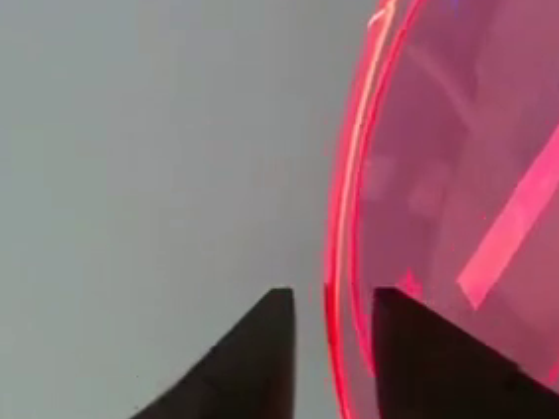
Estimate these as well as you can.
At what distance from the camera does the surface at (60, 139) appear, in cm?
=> Around 21cm.
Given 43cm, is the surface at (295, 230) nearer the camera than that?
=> yes
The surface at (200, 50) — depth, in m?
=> I'd say 0.21m.
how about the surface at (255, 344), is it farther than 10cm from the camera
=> no
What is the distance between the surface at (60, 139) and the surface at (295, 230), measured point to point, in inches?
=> Best guess: 3in.
